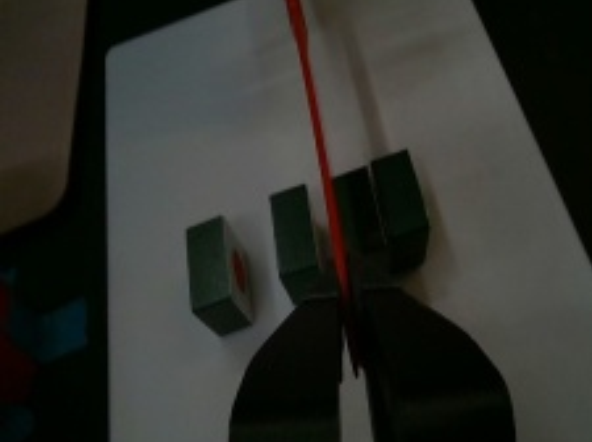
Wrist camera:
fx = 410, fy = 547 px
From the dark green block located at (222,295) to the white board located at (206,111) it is 0.11 m.
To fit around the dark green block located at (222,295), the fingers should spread 0.03 m.
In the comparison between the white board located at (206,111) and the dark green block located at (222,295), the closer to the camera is the dark green block.
